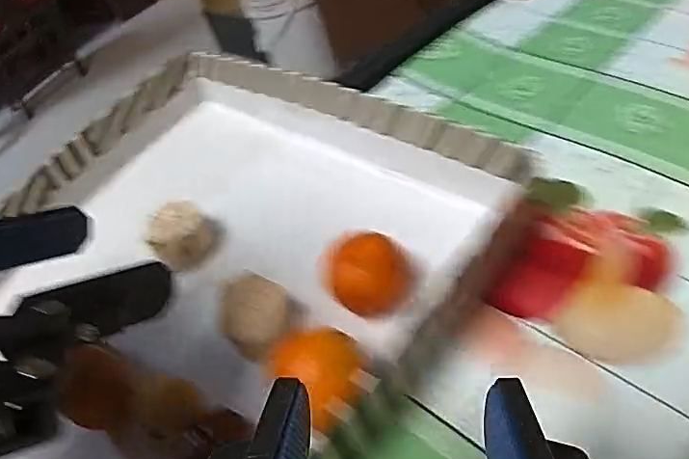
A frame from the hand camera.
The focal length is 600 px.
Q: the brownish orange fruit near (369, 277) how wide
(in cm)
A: 3.1
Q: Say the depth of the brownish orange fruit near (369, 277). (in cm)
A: 20.9
